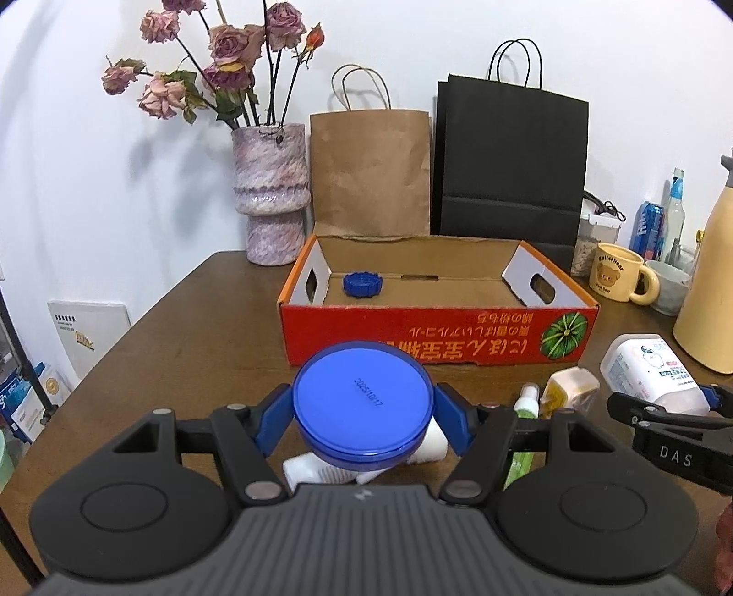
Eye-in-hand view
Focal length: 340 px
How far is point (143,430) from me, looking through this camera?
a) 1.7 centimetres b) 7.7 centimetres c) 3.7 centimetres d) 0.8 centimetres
b
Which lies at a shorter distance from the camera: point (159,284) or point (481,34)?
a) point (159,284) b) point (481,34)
b
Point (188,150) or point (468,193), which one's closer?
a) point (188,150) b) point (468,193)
b
